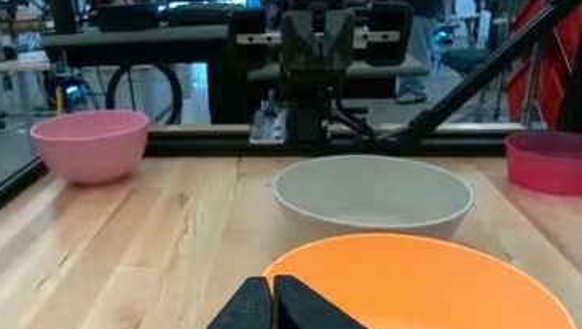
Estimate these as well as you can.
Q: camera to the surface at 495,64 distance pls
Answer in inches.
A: It's 29 in away.
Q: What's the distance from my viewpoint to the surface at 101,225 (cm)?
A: The depth is 53 cm.
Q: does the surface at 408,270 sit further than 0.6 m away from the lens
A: No.
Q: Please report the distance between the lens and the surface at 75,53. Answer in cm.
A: The camera is 106 cm from the surface at 75,53.
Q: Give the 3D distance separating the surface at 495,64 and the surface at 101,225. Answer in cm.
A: About 55 cm apart.
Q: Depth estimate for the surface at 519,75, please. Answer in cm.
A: Its depth is about 271 cm.
